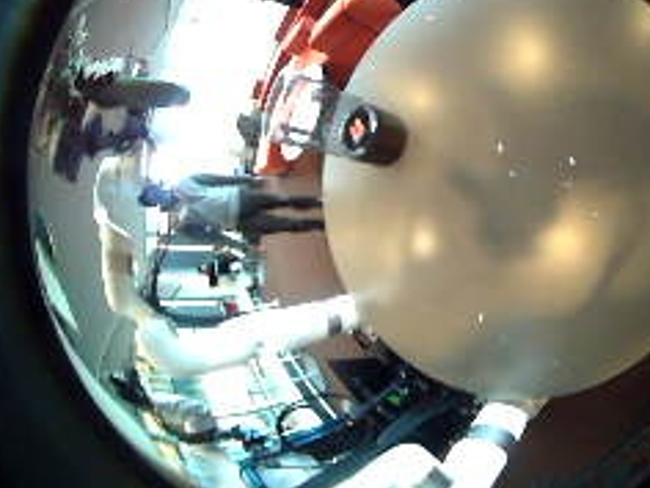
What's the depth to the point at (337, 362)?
59cm.
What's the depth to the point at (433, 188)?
31cm.
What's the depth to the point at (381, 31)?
90cm.
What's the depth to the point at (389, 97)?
37cm.
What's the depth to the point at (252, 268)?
496cm.
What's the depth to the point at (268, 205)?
168cm.
